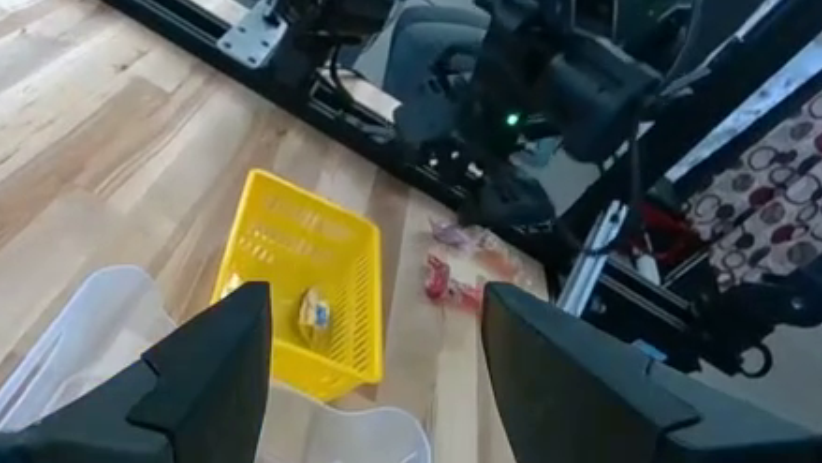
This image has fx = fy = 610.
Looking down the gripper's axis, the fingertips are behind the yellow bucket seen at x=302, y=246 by 34.7 centimeters.
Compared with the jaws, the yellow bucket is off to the left.
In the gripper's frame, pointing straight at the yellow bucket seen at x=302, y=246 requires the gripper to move down.
